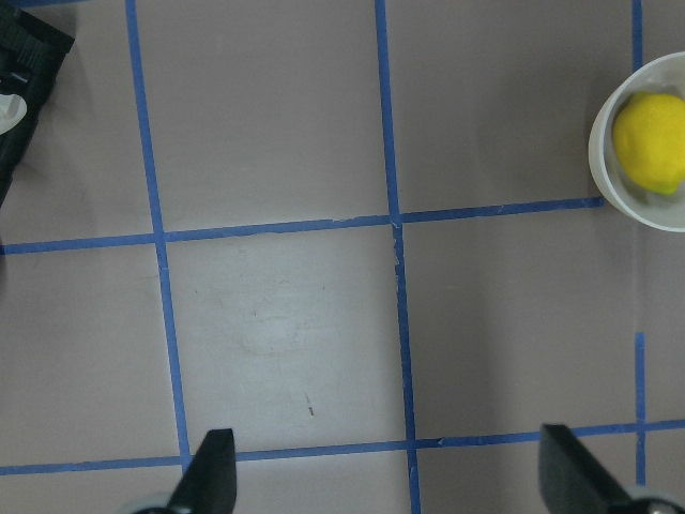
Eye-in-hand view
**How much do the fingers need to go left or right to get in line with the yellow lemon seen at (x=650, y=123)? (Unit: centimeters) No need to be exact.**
right: 26

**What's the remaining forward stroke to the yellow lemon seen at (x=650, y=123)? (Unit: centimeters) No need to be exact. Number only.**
30

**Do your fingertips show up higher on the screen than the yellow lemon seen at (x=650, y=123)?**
no

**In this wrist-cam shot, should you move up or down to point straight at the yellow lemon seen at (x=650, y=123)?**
up

